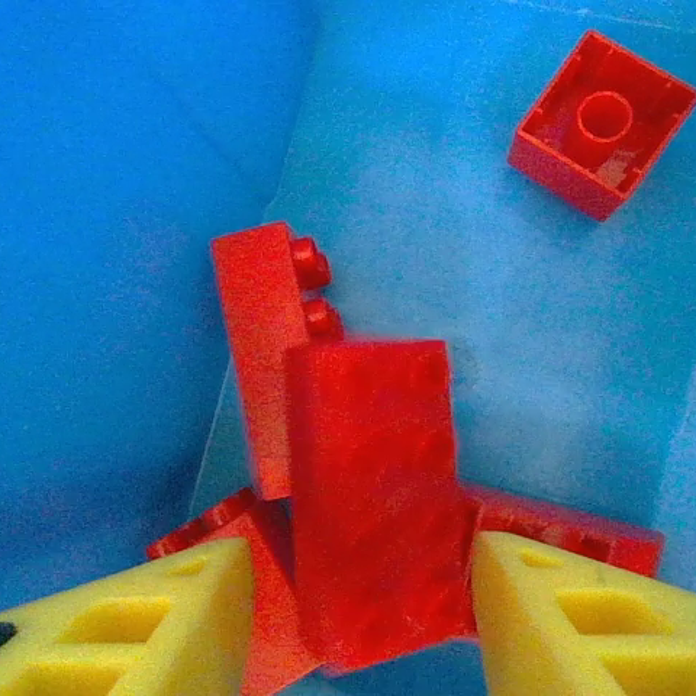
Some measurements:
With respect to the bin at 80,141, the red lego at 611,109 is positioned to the right in the frame.
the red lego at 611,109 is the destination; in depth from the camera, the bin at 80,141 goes farther
